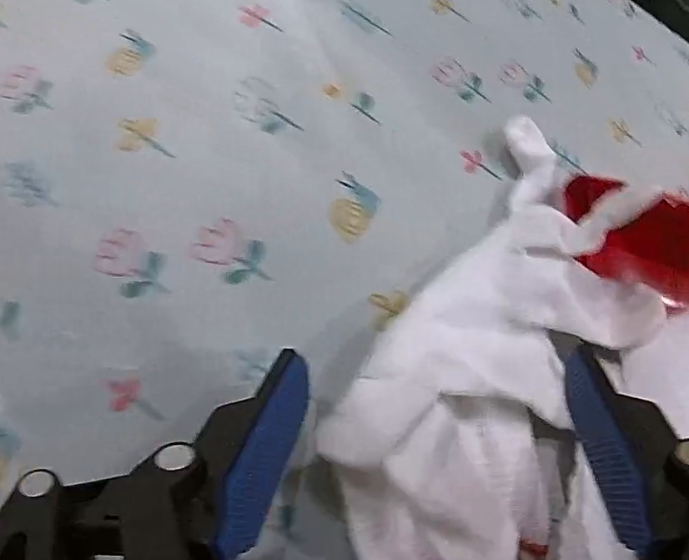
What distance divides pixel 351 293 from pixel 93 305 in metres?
0.077

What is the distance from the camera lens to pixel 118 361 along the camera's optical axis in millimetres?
134

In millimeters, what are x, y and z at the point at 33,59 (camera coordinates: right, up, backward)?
(-117, 73, -150)

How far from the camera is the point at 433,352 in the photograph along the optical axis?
134 mm

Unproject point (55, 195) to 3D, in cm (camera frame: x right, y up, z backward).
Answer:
(-9.2, 2.3, -14.1)

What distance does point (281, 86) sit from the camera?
167mm

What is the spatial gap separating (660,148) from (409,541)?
19.9 cm

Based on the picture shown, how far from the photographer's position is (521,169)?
17.8 cm

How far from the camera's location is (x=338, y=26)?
17.9cm

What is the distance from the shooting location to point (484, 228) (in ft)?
0.552

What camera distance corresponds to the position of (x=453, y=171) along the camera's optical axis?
0.564 feet

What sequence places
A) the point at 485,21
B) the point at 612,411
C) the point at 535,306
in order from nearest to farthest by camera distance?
1. the point at 612,411
2. the point at 535,306
3. the point at 485,21

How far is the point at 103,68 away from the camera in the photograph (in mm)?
155

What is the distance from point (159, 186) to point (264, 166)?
34 mm

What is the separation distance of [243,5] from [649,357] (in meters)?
0.191

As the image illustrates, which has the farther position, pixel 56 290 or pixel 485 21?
pixel 485 21

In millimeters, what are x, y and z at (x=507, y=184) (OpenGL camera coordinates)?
(58, 34, -175)

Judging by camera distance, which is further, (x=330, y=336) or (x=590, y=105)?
(x=590, y=105)

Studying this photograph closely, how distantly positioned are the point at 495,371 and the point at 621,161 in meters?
0.120

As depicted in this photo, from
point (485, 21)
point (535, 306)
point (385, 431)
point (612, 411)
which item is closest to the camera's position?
point (612, 411)

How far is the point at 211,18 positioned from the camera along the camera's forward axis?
6.63 inches
